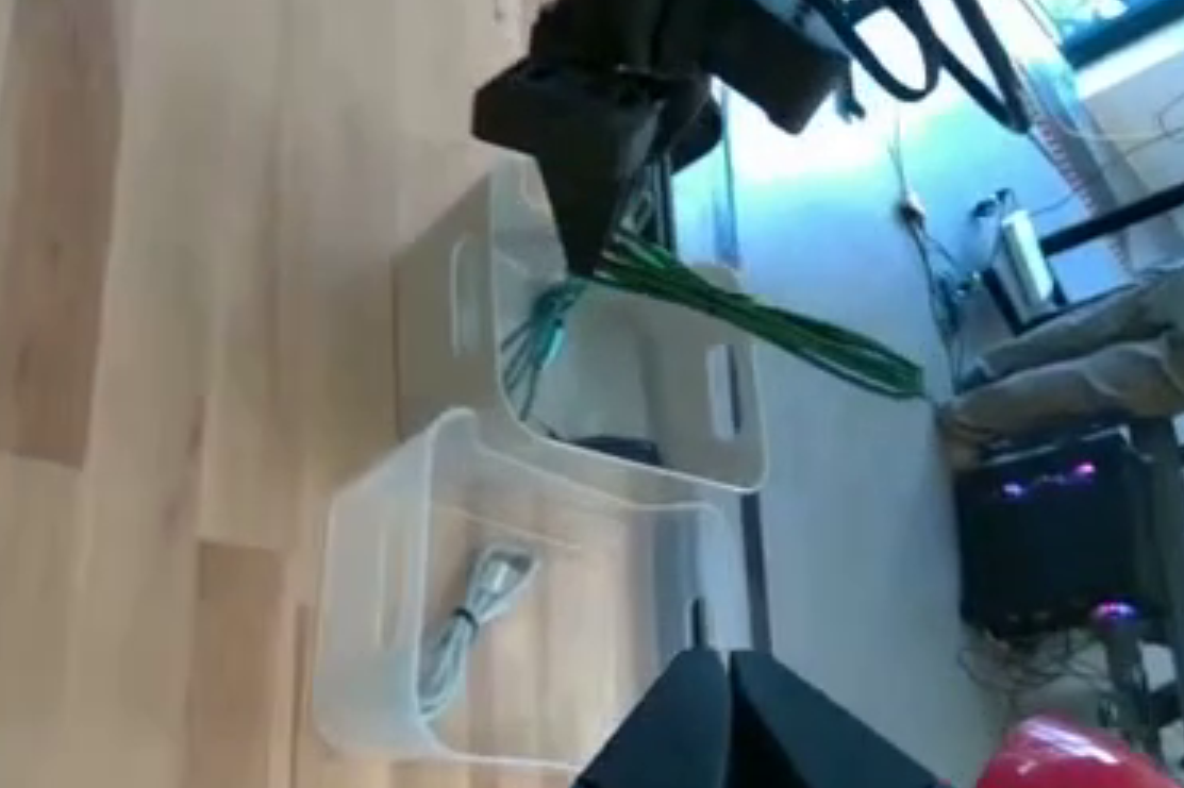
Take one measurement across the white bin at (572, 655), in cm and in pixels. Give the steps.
Real size ≈ 20.1 cm
Edge pixels: (327, 575), (724, 612)
Apparent size = √((724 - 327)² + (612 - 575)²) = 399 px
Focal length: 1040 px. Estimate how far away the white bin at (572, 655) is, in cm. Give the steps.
Depth = focal length · real size / apparent size = 1040 · 20.1 / 399 = 52.4 cm
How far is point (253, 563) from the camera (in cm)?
42.2
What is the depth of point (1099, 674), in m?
2.823
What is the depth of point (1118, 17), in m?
4.409
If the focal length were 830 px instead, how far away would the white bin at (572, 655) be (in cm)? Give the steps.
Depth = focal length · real size / apparent size = 830 · 20.1 / 399 = 41.8 cm
